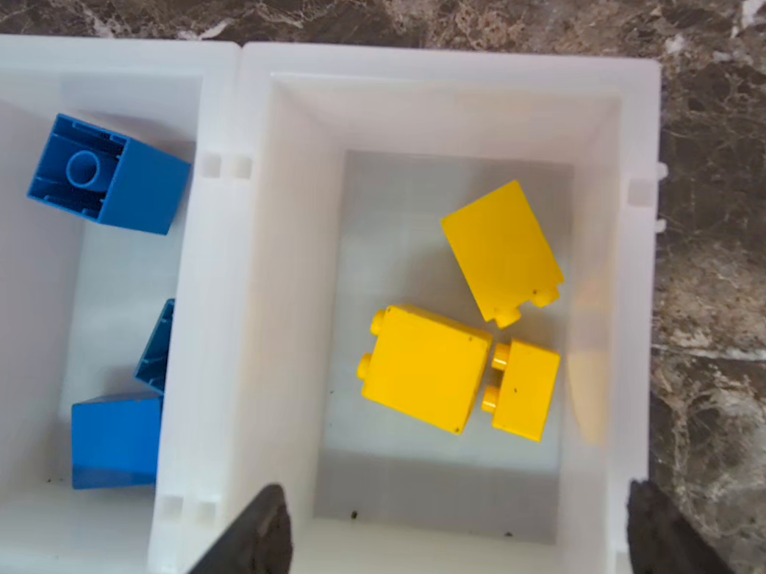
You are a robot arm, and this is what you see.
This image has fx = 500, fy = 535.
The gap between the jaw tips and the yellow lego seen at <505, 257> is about 9.5 cm.
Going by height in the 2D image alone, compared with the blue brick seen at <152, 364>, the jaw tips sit lower.
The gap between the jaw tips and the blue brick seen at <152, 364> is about 15.9 cm.
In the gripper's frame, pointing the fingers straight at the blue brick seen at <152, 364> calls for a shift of 11.9 cm to the left and 4.7 cm down.
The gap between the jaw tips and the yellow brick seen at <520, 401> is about 9.8 cm.
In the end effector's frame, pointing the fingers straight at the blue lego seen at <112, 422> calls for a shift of 13.6 cm to the left and 6.8 cm down.
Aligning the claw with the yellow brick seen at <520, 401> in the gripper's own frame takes 2.6 cm to the right and 5.2 cm down.
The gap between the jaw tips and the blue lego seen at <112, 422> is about 17.4 cm.
